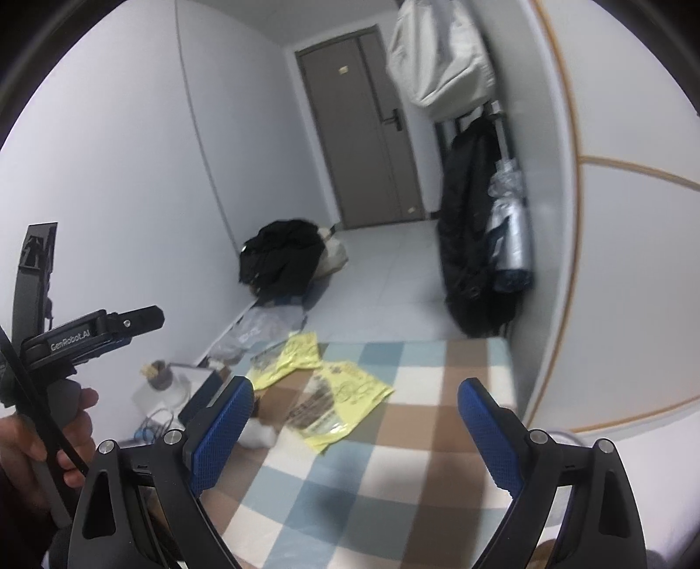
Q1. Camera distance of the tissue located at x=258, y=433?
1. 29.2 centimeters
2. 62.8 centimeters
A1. 1

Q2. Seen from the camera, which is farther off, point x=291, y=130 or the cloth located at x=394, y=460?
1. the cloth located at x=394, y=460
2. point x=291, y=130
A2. 2

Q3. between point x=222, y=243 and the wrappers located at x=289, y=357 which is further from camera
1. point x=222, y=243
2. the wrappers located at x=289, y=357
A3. 1

